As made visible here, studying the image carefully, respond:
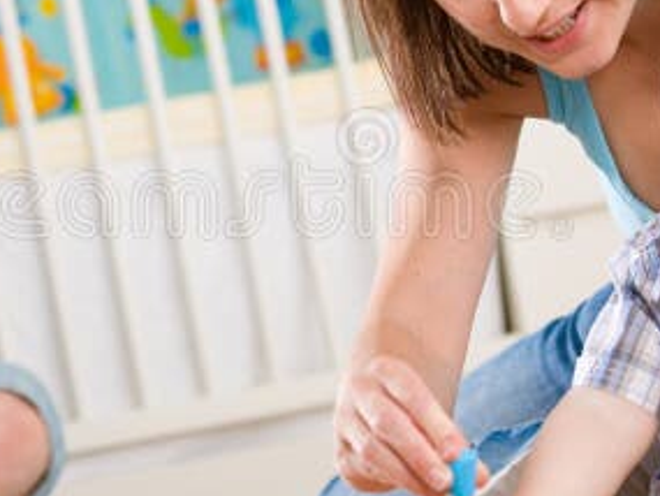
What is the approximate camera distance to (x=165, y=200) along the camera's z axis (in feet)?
7.20

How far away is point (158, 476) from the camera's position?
2207mm

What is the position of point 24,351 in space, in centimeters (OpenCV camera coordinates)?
(-32, 11, 222)

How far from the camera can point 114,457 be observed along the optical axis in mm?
2225

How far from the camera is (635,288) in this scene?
114 centimetres

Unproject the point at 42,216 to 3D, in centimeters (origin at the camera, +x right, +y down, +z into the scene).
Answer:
(-30, -3, 218)

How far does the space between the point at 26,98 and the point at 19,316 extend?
0.23 metres

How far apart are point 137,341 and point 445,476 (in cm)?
120

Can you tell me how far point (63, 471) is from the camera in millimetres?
2176

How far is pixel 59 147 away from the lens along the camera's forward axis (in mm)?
2199

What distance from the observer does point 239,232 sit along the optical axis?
222cm

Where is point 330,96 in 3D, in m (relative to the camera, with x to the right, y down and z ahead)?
(0.00, -0.16, 2.24)

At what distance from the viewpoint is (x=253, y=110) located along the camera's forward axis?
2.24 m

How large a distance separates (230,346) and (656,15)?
1.09 meters

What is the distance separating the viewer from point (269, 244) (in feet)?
7.33

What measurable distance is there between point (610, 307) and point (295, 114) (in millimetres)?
1097
